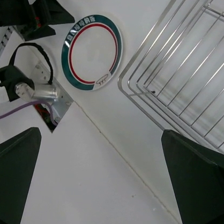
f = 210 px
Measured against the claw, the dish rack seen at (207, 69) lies right.
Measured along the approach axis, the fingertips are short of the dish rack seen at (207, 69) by 23.7 cm.
